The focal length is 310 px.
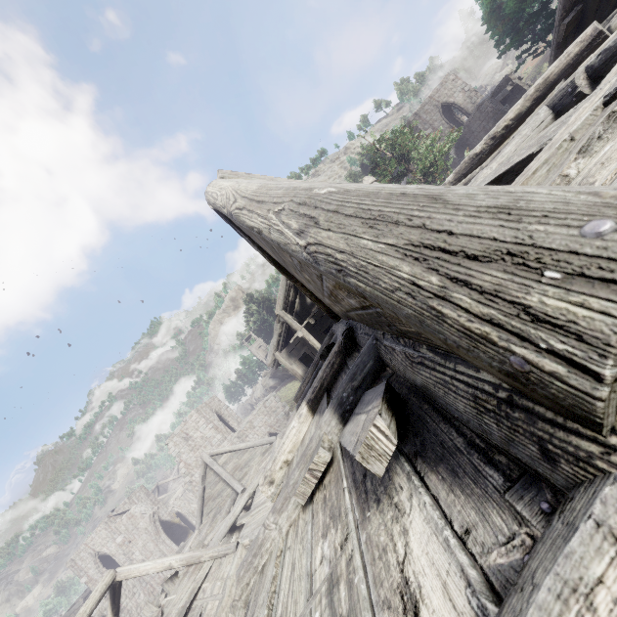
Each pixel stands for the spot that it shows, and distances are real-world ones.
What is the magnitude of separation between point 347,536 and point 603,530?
1.33 m

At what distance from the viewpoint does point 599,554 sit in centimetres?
46

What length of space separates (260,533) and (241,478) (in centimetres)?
2184

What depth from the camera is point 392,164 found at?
18901 millimetres

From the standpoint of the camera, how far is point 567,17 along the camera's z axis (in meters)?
7.41

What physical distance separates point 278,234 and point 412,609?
1634 millimetres

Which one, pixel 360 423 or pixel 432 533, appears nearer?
pixel 432 533

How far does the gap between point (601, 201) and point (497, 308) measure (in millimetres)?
235

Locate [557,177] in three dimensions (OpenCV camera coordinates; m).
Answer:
(1.64, -0.86, 2.06)

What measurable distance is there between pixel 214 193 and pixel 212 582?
13401 mm

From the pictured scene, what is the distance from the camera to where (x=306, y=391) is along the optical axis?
668 centimetres

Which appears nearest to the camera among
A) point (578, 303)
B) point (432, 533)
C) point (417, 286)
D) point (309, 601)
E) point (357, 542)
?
point (578, 303)

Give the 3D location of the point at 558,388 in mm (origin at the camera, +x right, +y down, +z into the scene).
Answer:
(414, 132, 519)

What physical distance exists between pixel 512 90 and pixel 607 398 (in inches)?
1347

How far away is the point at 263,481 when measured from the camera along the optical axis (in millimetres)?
4375

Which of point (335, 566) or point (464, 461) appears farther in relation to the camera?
point (335, 566)

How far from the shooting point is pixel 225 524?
15205 millimetres

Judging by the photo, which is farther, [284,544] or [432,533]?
[284,544]

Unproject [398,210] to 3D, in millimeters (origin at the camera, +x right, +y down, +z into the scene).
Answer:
(256, -279, 891)

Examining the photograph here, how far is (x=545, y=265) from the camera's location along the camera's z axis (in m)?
0.53

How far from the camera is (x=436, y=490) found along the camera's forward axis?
3.61 ft

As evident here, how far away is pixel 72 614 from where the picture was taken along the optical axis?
32.0 metres

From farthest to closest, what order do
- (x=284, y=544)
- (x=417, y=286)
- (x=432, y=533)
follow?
(x=284, y=544)
(x=432, y=533)
(x=417, y=286)
